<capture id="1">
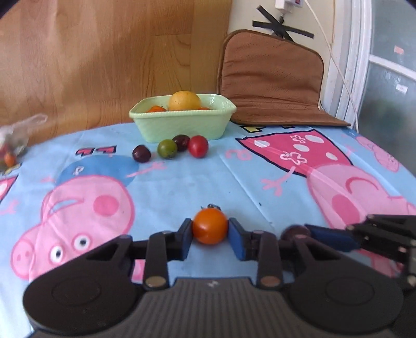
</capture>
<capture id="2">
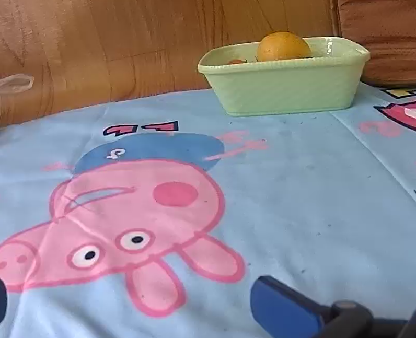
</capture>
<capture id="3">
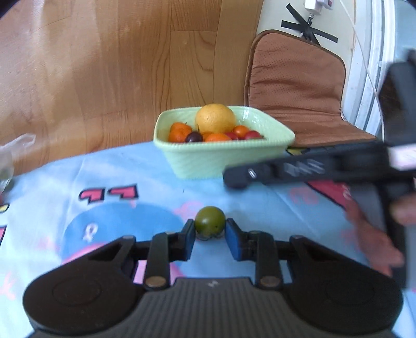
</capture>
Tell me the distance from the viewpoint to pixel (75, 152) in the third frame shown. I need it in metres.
0.29 metres

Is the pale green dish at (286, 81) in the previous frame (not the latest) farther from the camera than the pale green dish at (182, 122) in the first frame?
Yes

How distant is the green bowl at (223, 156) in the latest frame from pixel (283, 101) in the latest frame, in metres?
0.30 metres

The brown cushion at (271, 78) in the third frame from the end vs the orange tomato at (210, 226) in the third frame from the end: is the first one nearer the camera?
No

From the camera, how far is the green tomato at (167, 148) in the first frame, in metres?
0.24 metres

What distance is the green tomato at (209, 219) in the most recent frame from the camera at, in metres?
0.14 metres

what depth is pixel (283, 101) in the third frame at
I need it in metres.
0.41 metres

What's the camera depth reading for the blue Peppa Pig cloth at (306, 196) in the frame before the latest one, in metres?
0.24 metres

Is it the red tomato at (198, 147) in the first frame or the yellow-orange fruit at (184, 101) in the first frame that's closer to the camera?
The red tomato

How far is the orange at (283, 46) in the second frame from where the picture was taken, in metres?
0.42 metres

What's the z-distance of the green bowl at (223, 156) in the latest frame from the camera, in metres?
0.20 metres

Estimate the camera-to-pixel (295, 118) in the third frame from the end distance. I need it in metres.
0.41 metres

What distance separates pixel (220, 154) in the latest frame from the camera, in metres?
0.20 metres

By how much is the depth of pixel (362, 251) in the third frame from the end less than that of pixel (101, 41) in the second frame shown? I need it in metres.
0.37 metres

